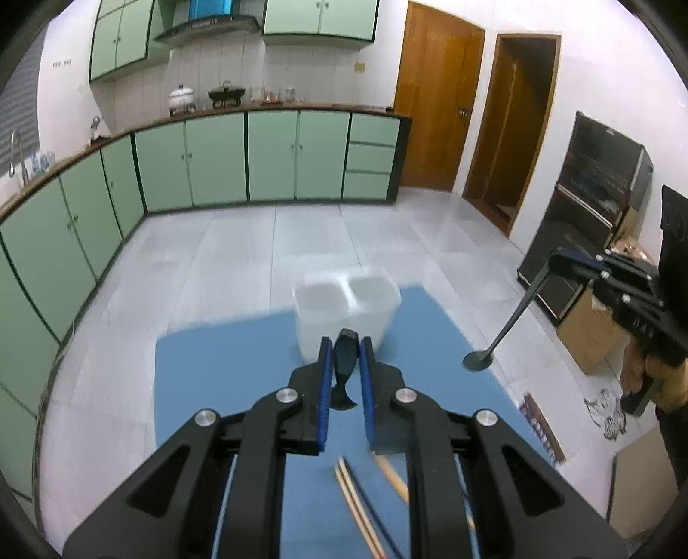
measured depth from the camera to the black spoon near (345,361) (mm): 118
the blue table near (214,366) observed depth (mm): 383
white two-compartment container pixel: (313,313)
